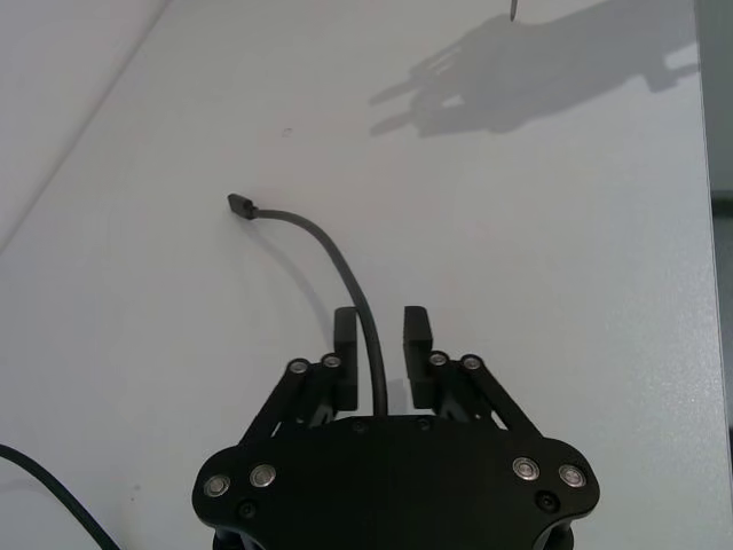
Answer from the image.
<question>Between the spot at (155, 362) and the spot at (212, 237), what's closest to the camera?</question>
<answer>spot at (155, 362)</answer>
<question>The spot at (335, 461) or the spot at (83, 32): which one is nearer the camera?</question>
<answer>spot at (335, 461)</answer>
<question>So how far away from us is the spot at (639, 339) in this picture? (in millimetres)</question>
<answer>189</answer>
